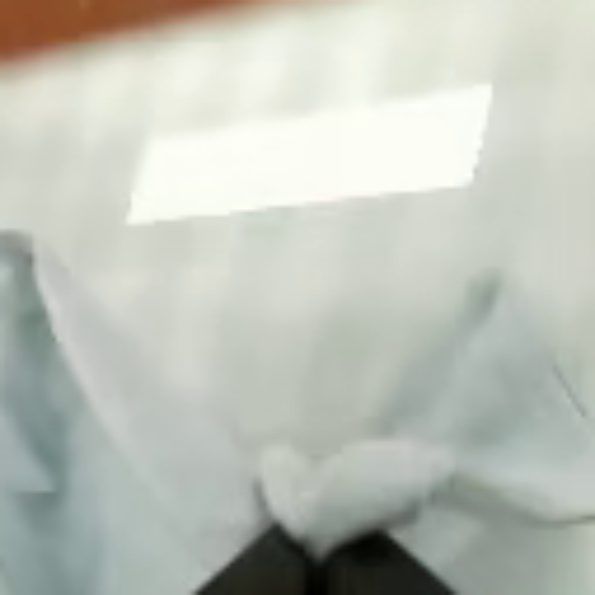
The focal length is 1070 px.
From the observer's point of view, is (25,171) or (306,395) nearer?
(306,395)

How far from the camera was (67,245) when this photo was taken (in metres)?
0.750

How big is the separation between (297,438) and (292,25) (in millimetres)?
291

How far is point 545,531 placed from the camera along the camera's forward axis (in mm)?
482

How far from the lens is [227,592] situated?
15.0cm

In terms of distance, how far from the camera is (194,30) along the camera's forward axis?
77.3 centimetres

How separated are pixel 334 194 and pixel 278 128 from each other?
0.247ft

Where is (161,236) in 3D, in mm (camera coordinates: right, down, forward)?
(-89, -40, 705)

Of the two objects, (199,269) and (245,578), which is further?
(199,269)

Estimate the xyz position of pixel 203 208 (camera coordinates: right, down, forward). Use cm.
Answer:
(-6.0, -5.7, 69.2)

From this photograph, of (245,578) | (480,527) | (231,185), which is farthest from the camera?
(231,185)

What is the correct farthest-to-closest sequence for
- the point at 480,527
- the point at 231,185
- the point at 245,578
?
the point at 231,185 > the point at 480,527 > the point at 245,578

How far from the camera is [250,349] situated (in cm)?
62.4

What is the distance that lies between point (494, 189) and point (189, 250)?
0.686 ft

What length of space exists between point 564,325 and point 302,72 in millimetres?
266

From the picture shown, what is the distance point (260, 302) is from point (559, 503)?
0.751 ft

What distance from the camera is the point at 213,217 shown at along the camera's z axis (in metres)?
0.688

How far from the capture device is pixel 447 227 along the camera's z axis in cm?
58.0

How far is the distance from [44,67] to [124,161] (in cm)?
15.3

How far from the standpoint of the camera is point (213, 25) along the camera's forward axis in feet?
2.503

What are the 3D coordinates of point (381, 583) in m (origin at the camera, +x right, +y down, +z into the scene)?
(0.012, 0.042, 0.155)

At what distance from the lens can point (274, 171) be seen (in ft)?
2.203

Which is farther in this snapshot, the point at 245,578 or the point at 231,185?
the point at 231,185
